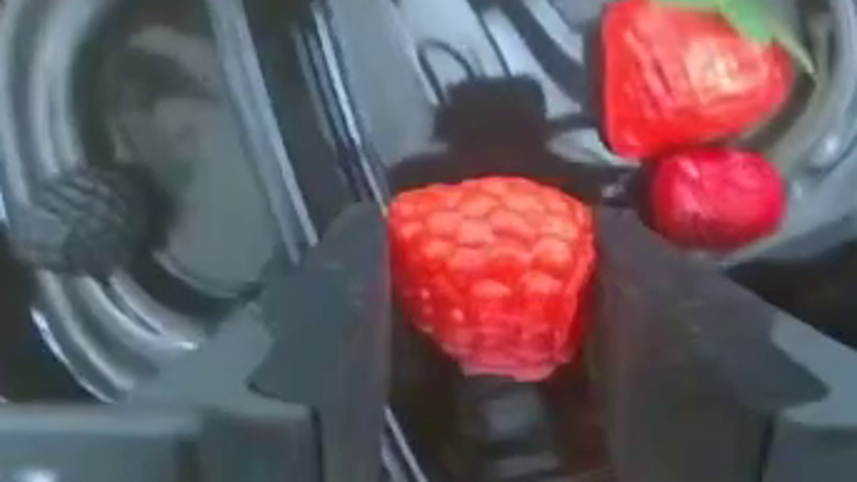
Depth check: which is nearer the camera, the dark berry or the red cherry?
The red cherry.
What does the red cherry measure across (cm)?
~2.3 centimetres.
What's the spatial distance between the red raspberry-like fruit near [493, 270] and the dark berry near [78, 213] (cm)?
~9.3 centimetres.
